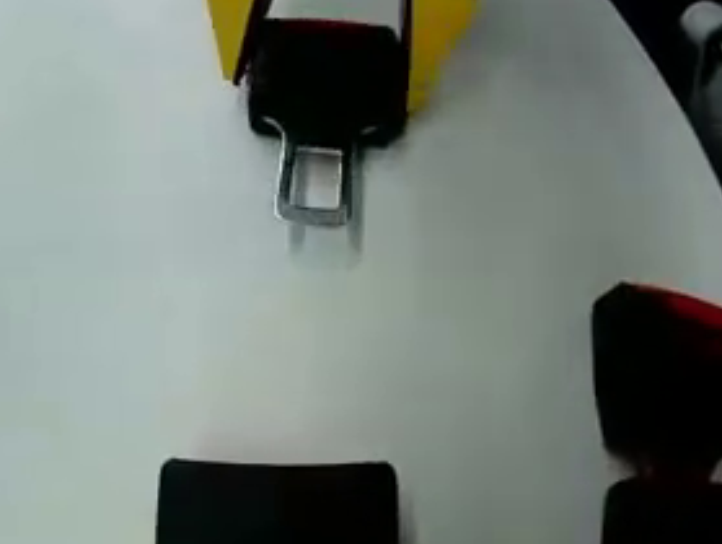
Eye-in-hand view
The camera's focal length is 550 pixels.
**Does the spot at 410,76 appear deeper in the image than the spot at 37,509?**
yes

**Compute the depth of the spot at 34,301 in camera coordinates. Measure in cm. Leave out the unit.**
14.8

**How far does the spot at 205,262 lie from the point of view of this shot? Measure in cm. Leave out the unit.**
16.0

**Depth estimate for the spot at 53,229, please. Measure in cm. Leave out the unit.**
16.1

